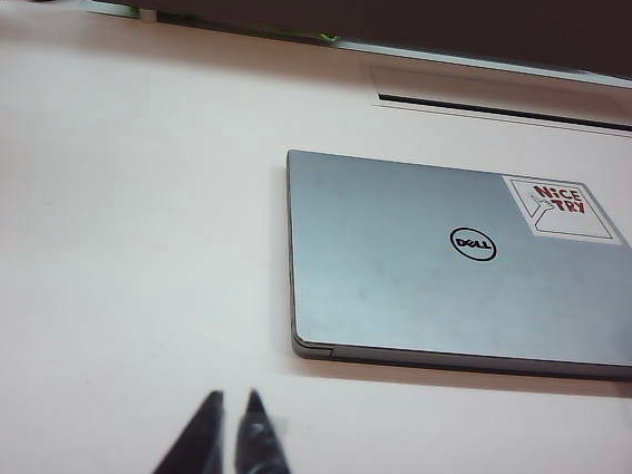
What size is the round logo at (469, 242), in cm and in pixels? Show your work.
True size ≈ 4.2 cm
Opposite edges: (451, 233), (495, 255)
Apparent size = √((495 − 451)² + (255 − 233)²) = 49 px
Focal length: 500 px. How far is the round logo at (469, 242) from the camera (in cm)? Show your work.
Depth = focal length × true size ÷ apparent size = 500 × 4.2 ÷ 49 = 42.9 cm
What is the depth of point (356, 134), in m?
0.595
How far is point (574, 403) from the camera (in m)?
0.367
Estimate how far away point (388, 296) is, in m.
0.389
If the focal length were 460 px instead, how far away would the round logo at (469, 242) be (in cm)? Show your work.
Depth = focal length × true size ÷ apparent size = 460 × 4.2 ÷ 49 = 39.4 cm
